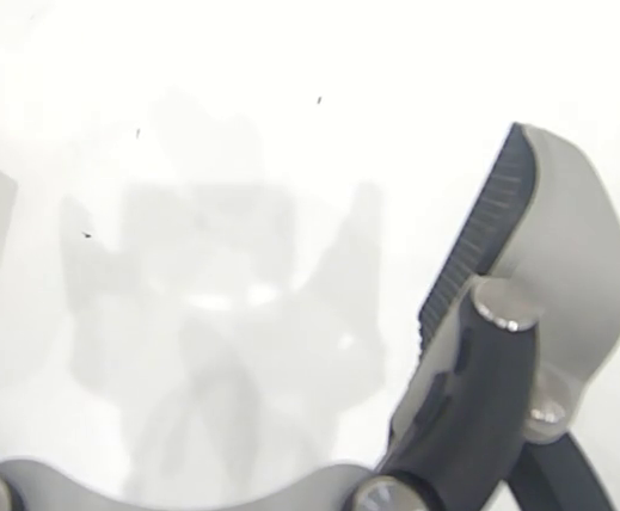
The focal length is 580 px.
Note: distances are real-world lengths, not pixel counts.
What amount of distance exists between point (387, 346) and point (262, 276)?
0.051 m

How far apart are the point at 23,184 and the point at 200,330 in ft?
0.311

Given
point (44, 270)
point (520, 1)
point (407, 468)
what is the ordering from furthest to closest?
point (520, 1)
point (44, 270)
point (407, 468)

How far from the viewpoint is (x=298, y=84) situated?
0.785 ft

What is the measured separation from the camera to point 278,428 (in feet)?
0.746

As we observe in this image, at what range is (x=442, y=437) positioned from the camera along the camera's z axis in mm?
76

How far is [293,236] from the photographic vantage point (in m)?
0.234

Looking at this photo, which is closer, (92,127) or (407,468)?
(407,468)

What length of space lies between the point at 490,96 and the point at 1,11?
0.712ft

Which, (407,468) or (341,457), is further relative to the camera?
(341,457)

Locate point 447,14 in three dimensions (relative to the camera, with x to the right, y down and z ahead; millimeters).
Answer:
(61, -102, 248)

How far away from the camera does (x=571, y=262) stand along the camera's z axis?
8.5 centimetres

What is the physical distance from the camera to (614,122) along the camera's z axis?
25.0 cm

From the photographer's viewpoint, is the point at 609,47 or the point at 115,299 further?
the point at 609,47

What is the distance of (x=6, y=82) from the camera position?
22.7cm

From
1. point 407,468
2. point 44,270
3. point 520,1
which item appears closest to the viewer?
point 407,468

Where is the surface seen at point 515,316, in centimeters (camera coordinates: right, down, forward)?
(2.6, 0.7, 8.3)

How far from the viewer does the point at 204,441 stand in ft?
0.735

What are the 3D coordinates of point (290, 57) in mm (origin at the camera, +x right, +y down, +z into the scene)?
(-4, -84, 240)

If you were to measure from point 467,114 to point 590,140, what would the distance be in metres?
0.046

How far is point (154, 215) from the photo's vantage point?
22.9cm

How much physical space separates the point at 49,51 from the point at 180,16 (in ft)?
0.203
